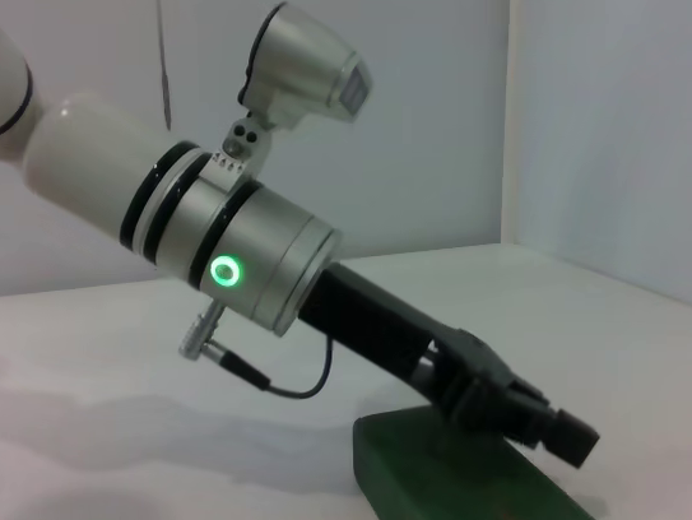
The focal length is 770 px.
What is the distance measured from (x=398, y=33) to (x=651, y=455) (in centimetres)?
53.6

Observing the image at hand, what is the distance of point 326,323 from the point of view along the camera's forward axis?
345mm

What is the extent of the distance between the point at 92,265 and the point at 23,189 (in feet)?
0.316

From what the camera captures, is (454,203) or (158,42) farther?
(454,203)

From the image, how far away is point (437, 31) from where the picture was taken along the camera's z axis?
33.09 inches

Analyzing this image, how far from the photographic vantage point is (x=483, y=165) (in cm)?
91.1

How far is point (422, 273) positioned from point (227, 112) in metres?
0.259

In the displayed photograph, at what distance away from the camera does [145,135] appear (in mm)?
344

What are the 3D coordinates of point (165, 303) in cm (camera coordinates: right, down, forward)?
(-16.4, 4.0, 71.0)

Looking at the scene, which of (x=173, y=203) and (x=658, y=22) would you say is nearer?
(x=173, y=203)

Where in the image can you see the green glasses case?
[488, 504]

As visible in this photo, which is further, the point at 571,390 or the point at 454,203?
the point at 454,203

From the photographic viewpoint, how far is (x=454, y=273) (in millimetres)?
811

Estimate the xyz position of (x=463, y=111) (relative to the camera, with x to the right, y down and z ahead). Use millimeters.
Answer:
(135, -171, 880)

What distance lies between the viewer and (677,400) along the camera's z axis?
50.7cm

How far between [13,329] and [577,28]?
1.943 ft

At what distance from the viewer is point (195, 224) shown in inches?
13.07

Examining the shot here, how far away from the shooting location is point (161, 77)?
745mm
